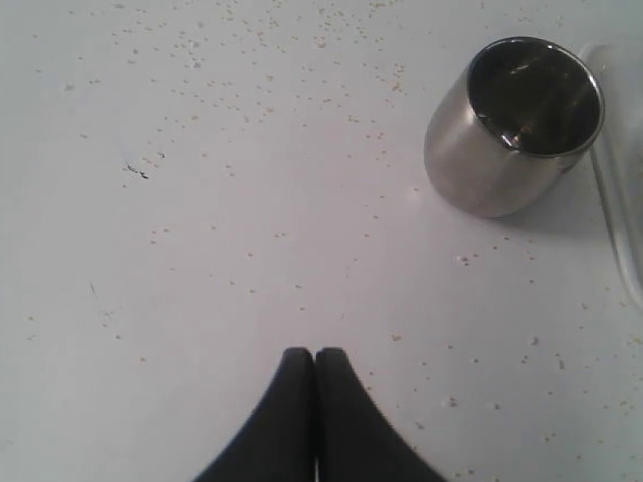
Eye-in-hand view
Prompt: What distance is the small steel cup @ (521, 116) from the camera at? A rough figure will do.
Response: Roughly 12 in.

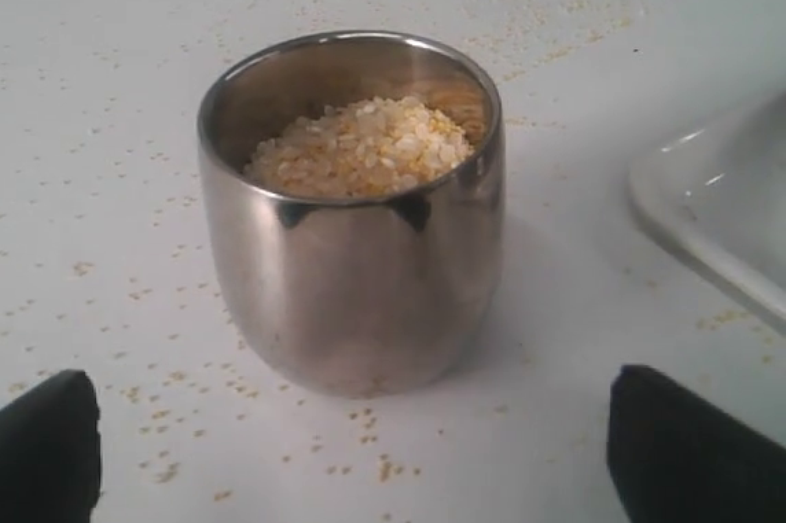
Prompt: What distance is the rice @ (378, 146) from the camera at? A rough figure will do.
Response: Roughly 7 in.

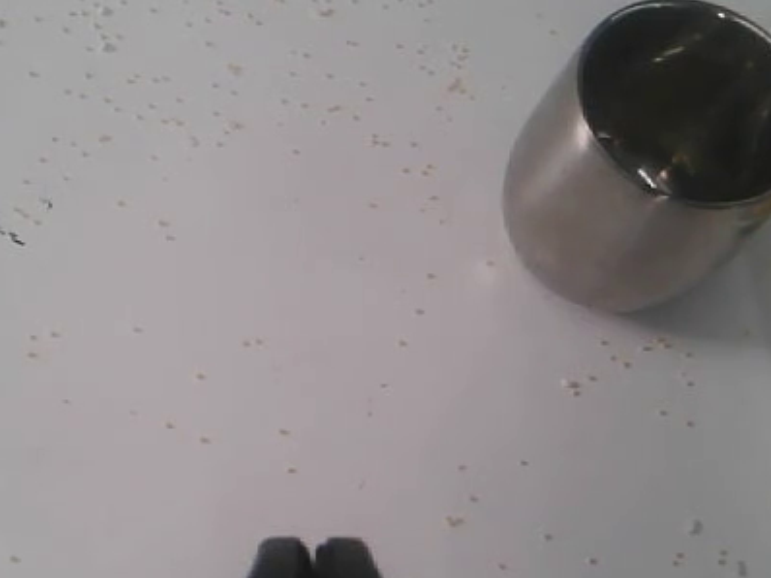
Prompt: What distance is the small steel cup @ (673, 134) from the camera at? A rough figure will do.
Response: Roughly 12 in.

